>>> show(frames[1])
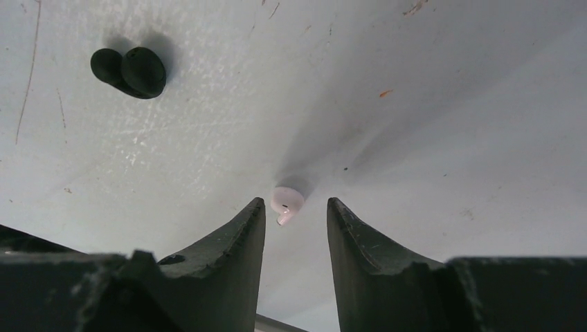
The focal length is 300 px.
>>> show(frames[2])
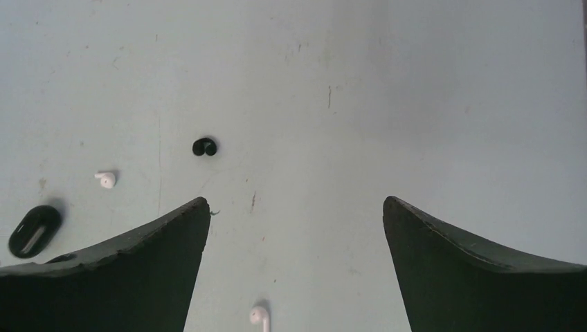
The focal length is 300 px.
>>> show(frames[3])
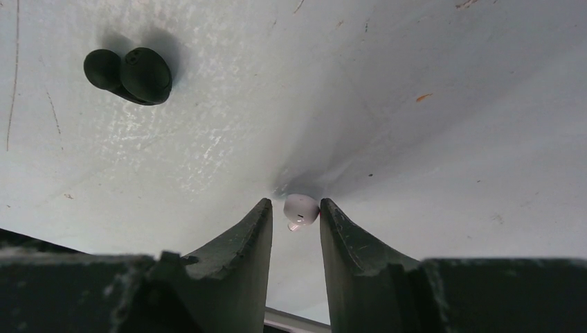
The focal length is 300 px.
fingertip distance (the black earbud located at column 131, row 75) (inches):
4
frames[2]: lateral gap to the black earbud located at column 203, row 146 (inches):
4 left
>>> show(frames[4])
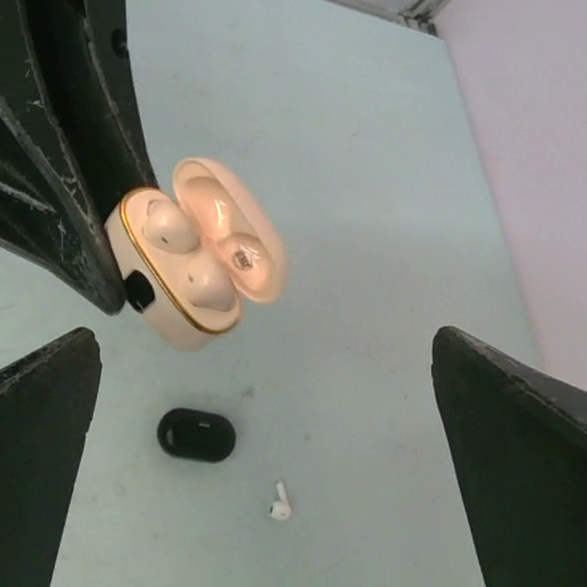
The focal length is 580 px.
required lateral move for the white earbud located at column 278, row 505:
right
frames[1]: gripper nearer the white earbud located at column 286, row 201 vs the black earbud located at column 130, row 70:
white earbud
